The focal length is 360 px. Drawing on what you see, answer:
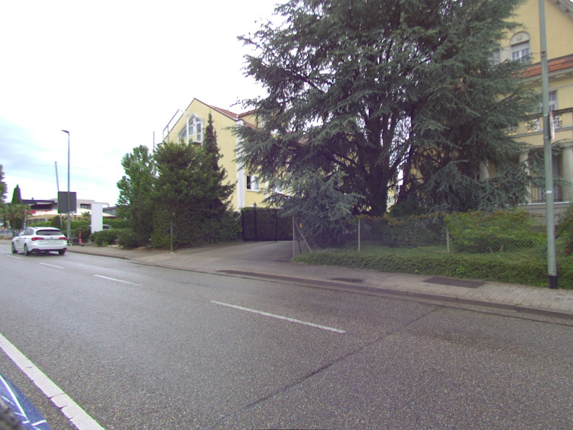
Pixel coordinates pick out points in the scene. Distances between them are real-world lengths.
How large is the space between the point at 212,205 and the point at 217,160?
3.04m

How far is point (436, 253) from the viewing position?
33.5 ft

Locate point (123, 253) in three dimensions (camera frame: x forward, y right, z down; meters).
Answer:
(20.02, -9.02, 2.07)

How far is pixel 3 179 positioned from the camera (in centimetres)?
8104

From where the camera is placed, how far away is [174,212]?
1869 cm

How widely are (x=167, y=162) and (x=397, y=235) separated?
1274cm

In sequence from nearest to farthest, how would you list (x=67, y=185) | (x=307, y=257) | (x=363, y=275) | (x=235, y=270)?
(x=363, y=275)
(x=235, y=270)
(x=307, y=257)
(x=67, y=185)

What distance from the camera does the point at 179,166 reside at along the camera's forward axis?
19.4 metres

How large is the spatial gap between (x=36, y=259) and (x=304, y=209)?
520 inches

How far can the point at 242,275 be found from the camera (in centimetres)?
1116

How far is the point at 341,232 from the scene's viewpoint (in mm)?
14050

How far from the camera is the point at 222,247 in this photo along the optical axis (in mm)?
20152

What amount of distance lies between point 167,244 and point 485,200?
14654mm

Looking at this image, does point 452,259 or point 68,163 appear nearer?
point 452,259

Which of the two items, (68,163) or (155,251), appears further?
(68,163)

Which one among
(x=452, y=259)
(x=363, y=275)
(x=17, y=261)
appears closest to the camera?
(x=452, y=259)

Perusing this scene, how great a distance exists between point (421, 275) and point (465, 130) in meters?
5.51

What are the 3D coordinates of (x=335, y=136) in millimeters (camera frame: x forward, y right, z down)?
(11952, 1651, -2564)

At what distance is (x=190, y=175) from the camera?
1934cm

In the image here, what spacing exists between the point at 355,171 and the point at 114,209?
42722 millimetres

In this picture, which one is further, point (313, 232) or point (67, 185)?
point (67, 185)

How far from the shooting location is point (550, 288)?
7.46m

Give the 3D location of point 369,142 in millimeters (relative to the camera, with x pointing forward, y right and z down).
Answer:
(14406, 3350, -2845)
